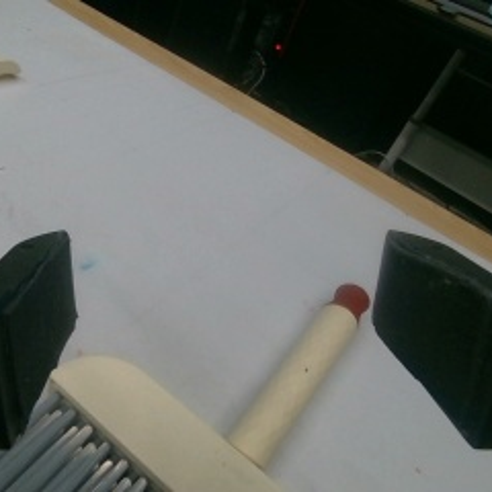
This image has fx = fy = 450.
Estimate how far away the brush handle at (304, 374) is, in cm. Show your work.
Actual span ~ 1.9 cm
Endpoints: (284, 361), (318, 383)
Apparent span = sqrt((318 - 284)**2 + (383 - 361)**2) = 40 px
Distance = focal length * actual span / apparent span = 450 * 1.9 / 40 = 21.4 cm
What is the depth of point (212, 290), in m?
0.270
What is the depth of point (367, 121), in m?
1.650
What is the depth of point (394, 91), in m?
1.542
